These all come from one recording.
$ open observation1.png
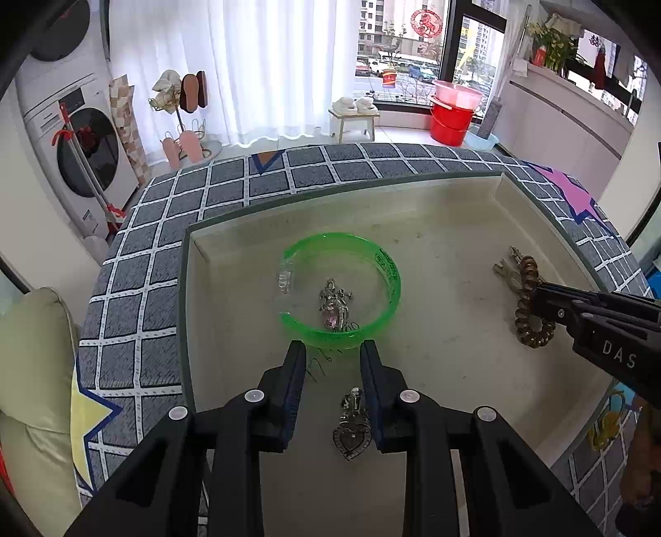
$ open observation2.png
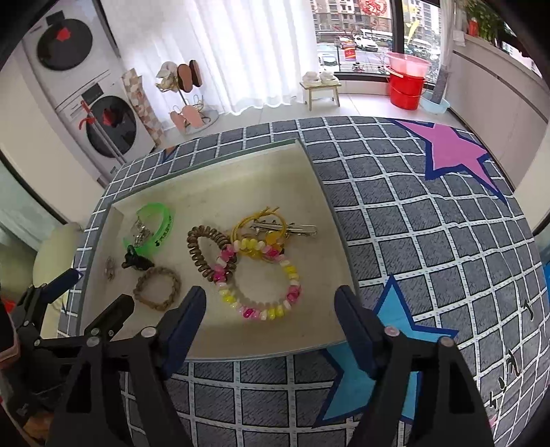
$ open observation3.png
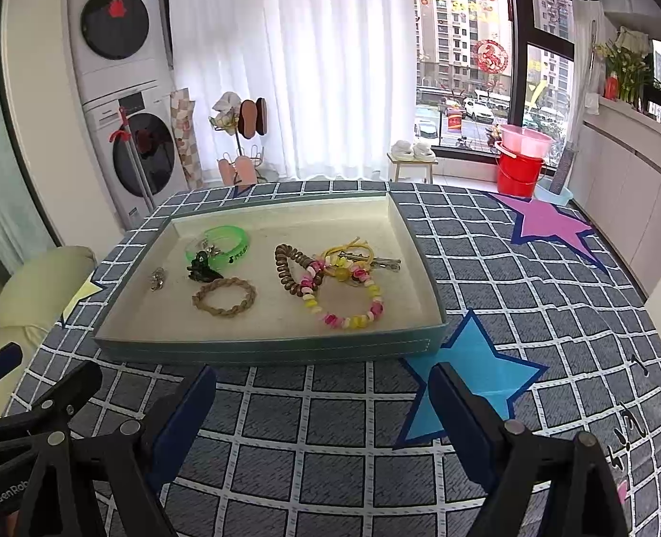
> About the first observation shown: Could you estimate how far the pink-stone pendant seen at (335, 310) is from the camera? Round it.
Around 14 cm.
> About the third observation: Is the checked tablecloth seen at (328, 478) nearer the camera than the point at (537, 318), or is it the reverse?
The checked tablecloth seen at (328, 478).
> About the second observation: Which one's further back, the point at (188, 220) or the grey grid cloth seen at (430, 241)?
The point at (188, 220).
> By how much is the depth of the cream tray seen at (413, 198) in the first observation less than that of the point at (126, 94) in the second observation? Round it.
91 cm.
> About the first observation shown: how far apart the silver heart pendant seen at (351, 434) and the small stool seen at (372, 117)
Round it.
Around 163 cm.
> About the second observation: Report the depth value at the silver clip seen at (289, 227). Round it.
Around 19 cm.
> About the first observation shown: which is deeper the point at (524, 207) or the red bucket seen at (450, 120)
The red bucket seen at (450, 120).
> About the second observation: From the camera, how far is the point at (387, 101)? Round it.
Around 130 cm.
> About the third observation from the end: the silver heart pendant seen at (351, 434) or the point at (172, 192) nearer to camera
The silver heart pendant seen at (351, 434).
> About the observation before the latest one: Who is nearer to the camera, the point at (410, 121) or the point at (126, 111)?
The point at (410, 121).
